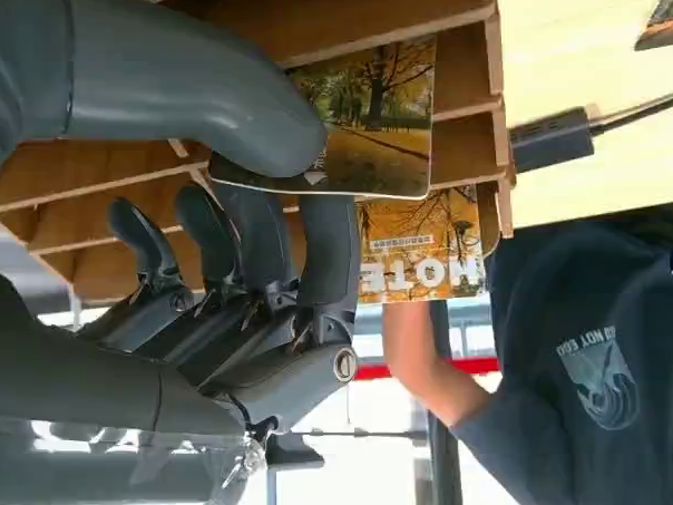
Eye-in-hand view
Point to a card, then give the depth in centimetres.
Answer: (x=378, y=112), 12.1 centimeters
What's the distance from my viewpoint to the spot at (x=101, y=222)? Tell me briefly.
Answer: Approximately 18.8 centimeters.
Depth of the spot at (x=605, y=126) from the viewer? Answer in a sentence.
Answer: Its depth is about 34.9 centimeters.
